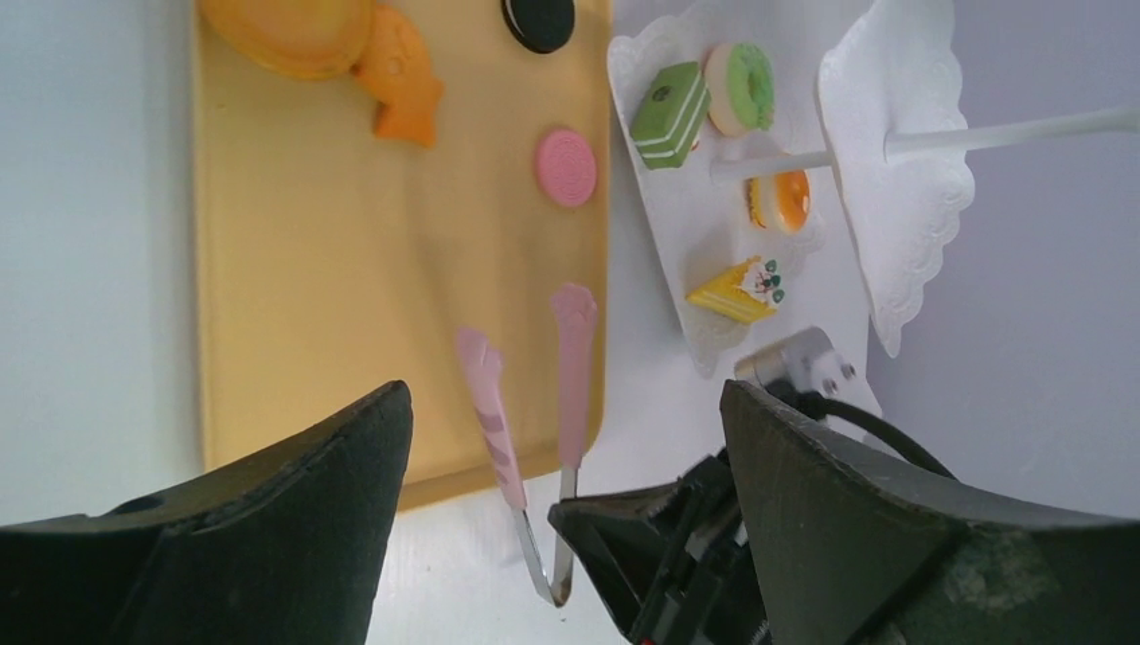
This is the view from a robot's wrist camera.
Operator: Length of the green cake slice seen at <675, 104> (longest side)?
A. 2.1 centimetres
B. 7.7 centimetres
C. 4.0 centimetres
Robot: B
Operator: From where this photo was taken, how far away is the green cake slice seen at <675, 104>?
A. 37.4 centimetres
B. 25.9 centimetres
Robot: A
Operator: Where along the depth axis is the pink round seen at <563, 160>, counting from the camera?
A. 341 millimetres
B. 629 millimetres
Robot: A
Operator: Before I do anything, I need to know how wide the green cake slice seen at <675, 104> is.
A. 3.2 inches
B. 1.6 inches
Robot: B
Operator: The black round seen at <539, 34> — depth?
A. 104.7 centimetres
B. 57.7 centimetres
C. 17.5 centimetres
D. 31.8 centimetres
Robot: D
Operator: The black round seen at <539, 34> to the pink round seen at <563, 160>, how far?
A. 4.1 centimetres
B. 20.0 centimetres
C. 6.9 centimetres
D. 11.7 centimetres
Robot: C
